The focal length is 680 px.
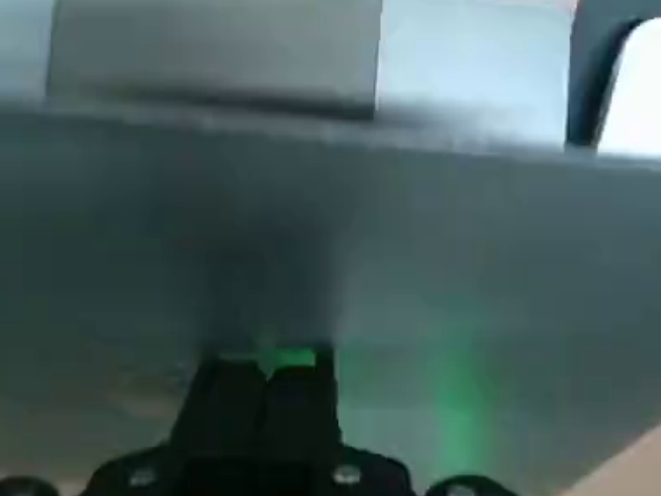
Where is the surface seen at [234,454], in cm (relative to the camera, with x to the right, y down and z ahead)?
(-1.6, 3.3, 11.2)

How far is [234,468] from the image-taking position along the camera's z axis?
113 mm

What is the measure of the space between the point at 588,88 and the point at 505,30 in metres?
0.07

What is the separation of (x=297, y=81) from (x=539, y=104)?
4.09 inches

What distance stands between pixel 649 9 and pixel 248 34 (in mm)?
190

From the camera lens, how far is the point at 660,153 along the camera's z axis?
0.31 metres

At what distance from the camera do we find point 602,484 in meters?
0.41

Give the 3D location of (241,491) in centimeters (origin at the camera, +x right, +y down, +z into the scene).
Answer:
(-1.5, 4.0, 11.5)

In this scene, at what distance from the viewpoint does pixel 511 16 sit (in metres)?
0.29

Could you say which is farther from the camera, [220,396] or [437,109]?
[437,109]

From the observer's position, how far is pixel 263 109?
275 mm

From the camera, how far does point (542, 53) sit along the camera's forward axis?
28.8 centimetres

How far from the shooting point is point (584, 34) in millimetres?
316

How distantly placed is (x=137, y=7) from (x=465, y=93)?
141 millimetres

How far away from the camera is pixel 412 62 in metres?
0.28

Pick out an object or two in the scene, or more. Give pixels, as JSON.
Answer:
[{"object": "lid", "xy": [269, 253]}]
